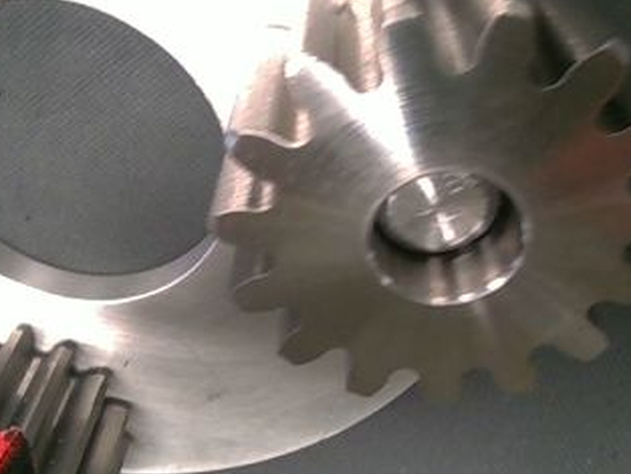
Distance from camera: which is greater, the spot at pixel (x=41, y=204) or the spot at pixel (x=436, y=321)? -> spot at pixel (x=41, y=204)
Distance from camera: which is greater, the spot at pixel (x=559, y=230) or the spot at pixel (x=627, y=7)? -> spot at pixel (x=627, y=7)
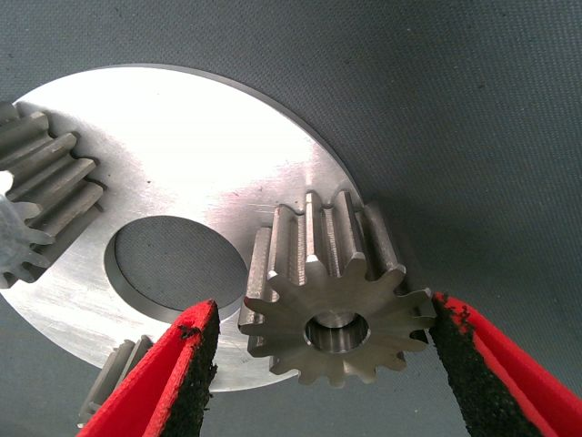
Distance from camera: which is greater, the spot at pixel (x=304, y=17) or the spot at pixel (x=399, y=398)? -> spot at pixel (x=399, y=398)
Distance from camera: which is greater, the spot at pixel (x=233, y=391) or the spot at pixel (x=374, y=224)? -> spot at pixel (x=233, y=391)
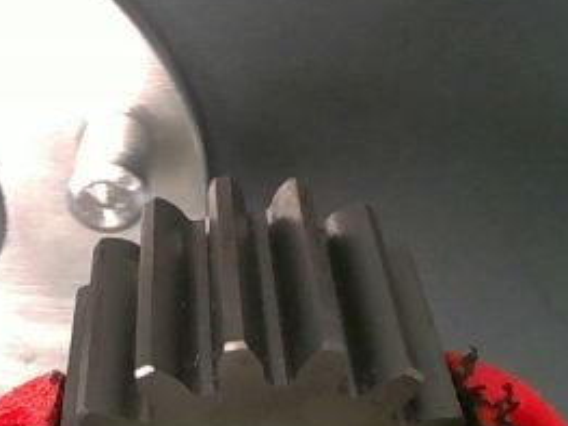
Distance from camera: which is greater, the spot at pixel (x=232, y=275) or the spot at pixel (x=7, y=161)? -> spot at pixel (x=7, y=161)
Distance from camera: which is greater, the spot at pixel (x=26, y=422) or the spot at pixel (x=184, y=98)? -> spot at pixel (x=184, y=98)
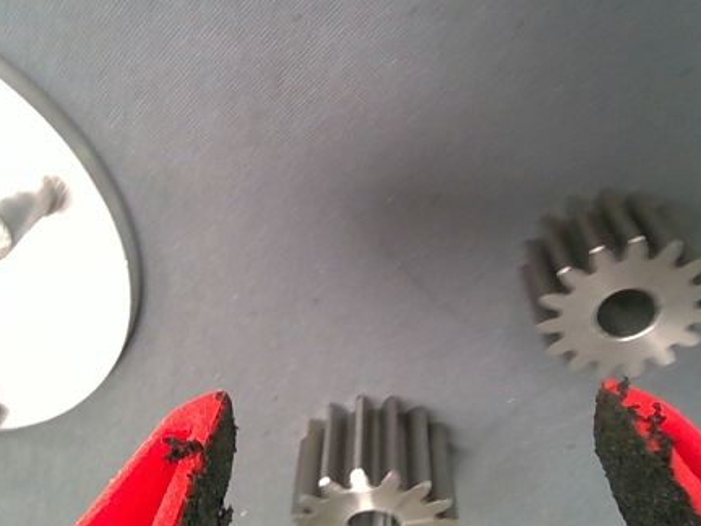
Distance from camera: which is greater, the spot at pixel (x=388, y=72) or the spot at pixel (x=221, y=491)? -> spot at pixel (x=388, y=72)
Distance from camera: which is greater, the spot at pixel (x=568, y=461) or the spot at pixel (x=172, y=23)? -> spot at pixel (x=568, y=461)
